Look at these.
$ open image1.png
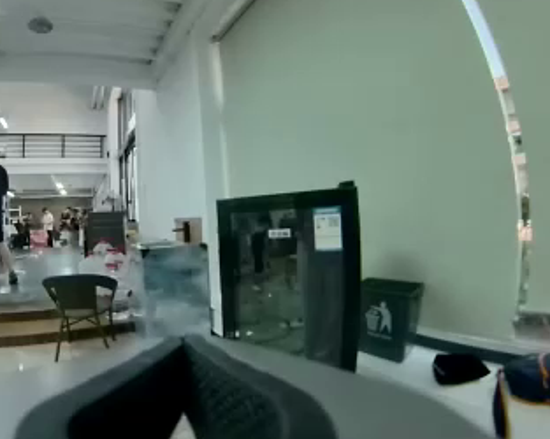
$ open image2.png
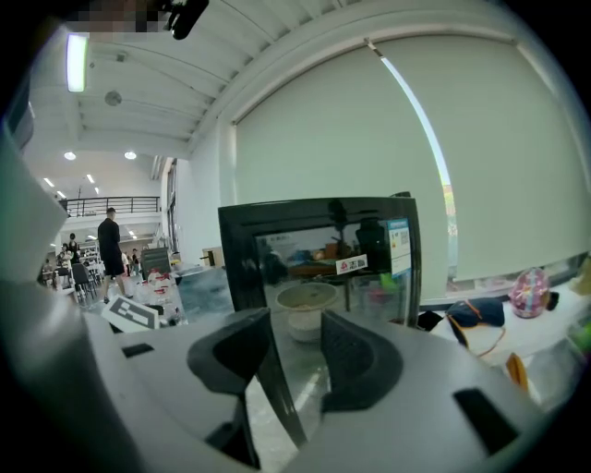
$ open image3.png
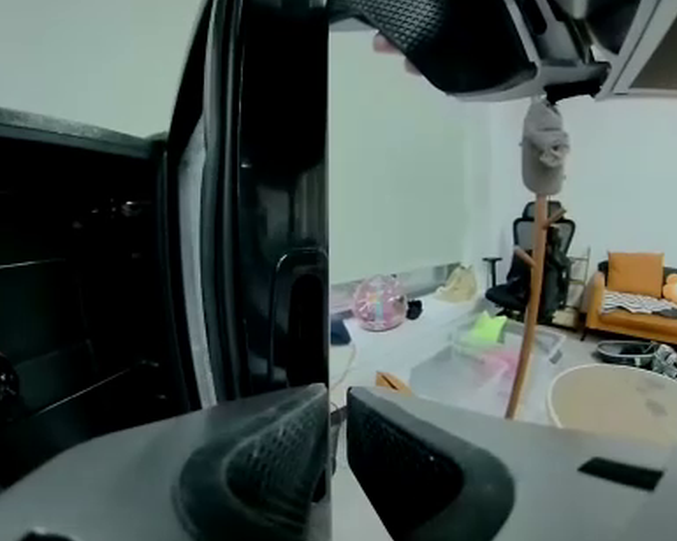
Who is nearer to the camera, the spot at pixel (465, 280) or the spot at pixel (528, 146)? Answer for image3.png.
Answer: the spot at pixel (528, 146)
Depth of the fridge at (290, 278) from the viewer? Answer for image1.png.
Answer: roughly 0.72 m
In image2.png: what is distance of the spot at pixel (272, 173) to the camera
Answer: roughly 1.17 m
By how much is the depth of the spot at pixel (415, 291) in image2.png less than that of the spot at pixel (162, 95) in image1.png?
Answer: 2.34 m
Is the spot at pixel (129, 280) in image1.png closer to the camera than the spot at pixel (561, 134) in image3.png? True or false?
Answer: false
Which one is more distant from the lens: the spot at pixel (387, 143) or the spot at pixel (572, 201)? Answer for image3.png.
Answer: the spot at pixel (572, 201)
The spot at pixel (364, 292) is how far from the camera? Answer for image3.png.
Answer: roughly 1.28 m
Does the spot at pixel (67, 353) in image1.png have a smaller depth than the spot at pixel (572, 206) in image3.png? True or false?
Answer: true
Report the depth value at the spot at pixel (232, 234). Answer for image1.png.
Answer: roughly 0.76 m
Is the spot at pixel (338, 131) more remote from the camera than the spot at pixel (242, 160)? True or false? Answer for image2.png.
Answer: false
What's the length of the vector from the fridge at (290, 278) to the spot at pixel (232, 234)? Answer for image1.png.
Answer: roughly 0.20 m
